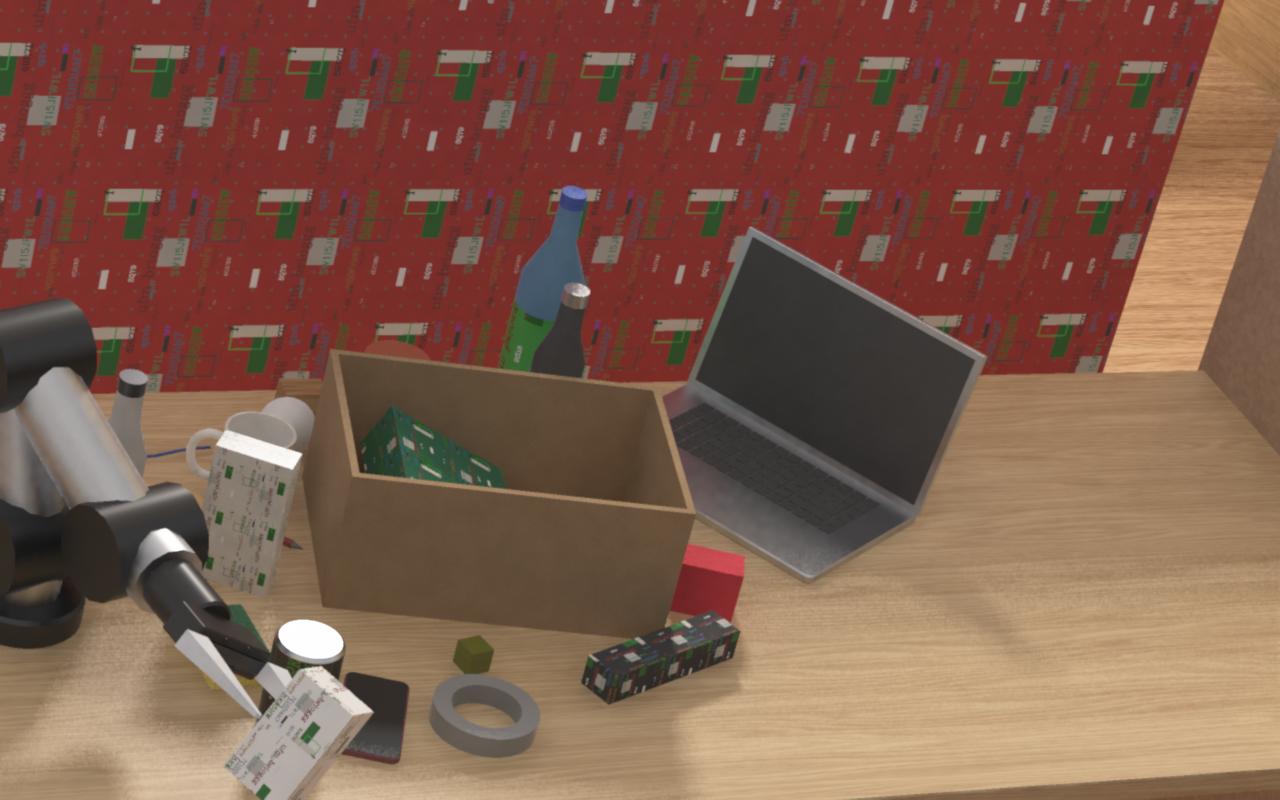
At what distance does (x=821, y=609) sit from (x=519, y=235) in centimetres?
72.1

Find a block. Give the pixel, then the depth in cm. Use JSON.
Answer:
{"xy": [708, 582], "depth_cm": 478.3}

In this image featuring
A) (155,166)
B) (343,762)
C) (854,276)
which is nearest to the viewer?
(343,762)

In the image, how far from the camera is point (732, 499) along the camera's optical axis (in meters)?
5.017

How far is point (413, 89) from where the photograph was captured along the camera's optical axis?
514.3 centimetres

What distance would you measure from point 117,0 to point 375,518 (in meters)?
0.732

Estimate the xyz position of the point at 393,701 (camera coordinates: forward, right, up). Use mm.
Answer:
(4518, -259, -316)

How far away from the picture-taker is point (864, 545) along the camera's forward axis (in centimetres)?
499.7

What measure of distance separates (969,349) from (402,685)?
0.874 m

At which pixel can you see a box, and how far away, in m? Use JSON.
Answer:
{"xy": [660, 657], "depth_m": 4.650}

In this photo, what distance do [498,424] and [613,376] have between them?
26.03 inches

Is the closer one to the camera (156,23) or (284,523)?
(284,523)

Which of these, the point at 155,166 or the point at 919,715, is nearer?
the point at 919,715

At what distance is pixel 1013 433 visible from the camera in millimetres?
5328

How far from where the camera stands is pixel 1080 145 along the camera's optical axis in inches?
220.51

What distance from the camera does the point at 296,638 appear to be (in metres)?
4.394

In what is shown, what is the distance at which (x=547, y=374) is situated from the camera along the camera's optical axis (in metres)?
4.847

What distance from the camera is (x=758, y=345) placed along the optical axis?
5171 mm

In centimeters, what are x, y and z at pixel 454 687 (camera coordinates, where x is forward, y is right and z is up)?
(453.7, -19.5, -30.3)
